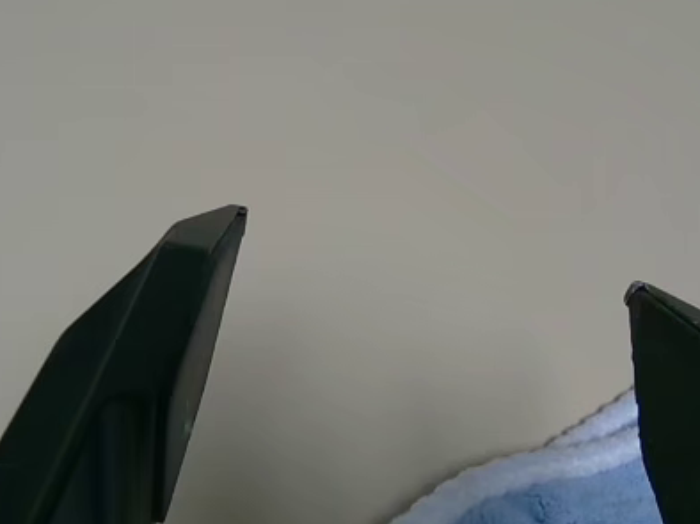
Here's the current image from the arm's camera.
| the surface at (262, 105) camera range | 22.0 centimeters |
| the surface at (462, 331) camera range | 19.1 centimeters |
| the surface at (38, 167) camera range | 20.9 centimeters |
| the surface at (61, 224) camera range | 20.0 centimeters |
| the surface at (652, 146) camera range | 22.2 centimeters |
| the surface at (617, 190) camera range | 21.4 centimeters |
